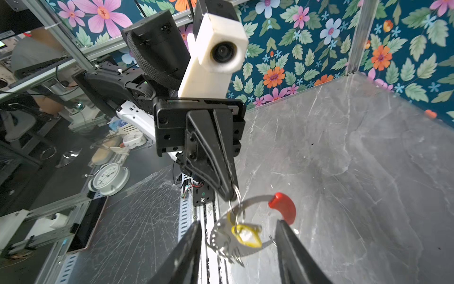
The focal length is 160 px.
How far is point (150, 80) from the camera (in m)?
0.226
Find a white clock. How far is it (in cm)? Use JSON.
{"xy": [109, 180], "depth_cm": 60.0}
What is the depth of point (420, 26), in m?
0.486
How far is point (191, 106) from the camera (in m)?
0.153
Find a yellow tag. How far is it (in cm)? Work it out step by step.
Location: (248, 238)
Edge pixels: (243, 244), (251, 228)
Apparent size = √((251 − 243)² + (244 − 228)²) = 18 px
Physical size ≈ 1.3 cm
Depth = focal length × physical size ÷ apparent size = 160 × 1.3 ÷ 18 = 11.6 cm
